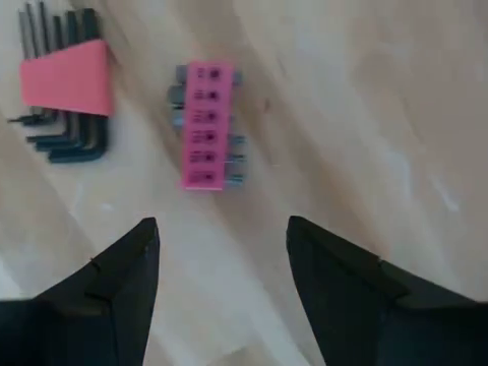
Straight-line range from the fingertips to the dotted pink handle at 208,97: two inches.
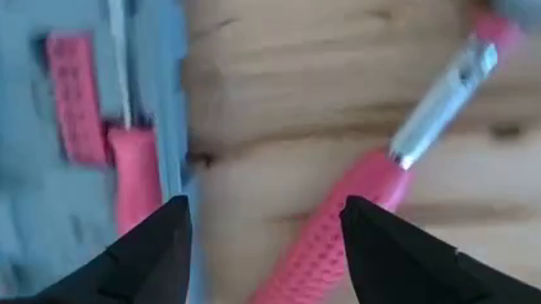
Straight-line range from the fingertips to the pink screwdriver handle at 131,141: three inches.
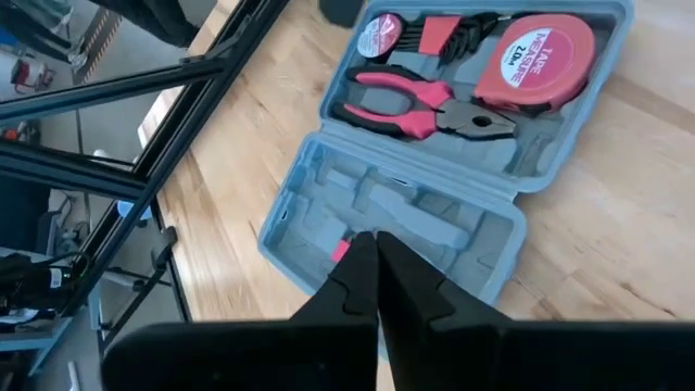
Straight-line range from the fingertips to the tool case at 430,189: six inches.
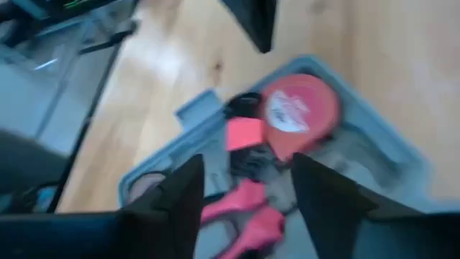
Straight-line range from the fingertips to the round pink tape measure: three inches.
